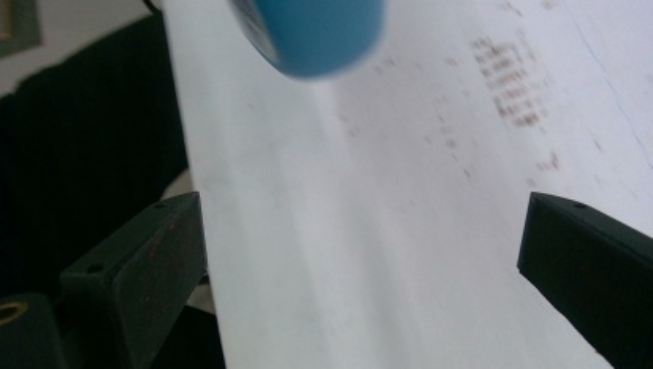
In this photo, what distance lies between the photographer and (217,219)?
24.6cm

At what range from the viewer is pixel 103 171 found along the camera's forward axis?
0.345 meters

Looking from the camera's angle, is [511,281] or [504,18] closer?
[511,281]

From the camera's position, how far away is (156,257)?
6.9 cm

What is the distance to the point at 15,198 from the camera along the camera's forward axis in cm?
32.0

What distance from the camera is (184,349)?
0.794ft

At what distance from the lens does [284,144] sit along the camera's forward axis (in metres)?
0.252

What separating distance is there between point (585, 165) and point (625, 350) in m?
0.200

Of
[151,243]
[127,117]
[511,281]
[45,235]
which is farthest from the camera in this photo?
[127,117]

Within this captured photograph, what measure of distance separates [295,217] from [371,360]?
0.103 m

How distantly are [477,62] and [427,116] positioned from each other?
56mm

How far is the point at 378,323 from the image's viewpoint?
0.218 m

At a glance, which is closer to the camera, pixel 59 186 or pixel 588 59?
pixel 588 59

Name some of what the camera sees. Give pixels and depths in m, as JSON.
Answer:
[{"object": "blue bottle", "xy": [311, 30], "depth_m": 0.067}]

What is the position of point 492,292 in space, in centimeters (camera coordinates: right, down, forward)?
(10.4, 6.8, 21.5)

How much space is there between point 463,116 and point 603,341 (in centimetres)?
19.3

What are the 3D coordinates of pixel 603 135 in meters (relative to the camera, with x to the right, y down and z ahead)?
(0.186, -0.033, 0.228)

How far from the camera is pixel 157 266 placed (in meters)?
0.070
